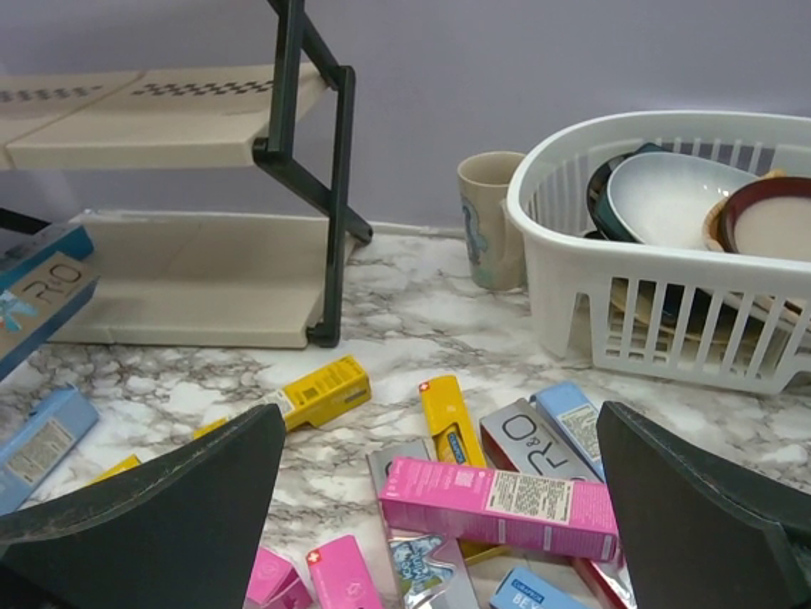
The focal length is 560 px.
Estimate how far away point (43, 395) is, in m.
0.586
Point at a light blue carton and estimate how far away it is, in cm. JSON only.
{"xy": [562, 404], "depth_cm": 48.6}
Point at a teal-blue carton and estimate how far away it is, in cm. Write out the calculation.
Position in the image: (64, 417)
Edge pixels: (17, 432), (55, 466)
Span in pixels = sqrt((55 - 17)^2 + (466 - 432)^2) = 51 px
Actual span: about 4.4 cm
Distance from the camera = focal length * actual span / span in pixels = 560 * 4.4 / 51 = 48.3 cm
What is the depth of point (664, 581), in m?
0.101
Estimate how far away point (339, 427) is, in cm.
52.8
